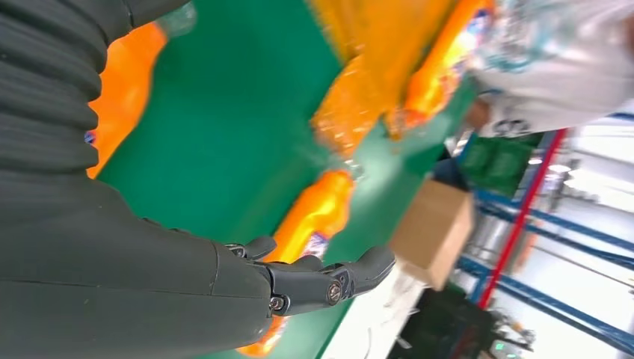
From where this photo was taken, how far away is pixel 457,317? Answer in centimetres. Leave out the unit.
182.8
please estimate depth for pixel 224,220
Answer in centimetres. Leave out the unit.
39.0
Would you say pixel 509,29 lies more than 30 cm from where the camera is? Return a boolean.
true
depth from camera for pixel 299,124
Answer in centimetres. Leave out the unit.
42.5
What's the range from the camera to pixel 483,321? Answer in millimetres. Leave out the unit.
1753
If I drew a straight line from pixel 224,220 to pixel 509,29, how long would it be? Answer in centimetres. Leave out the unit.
67.5
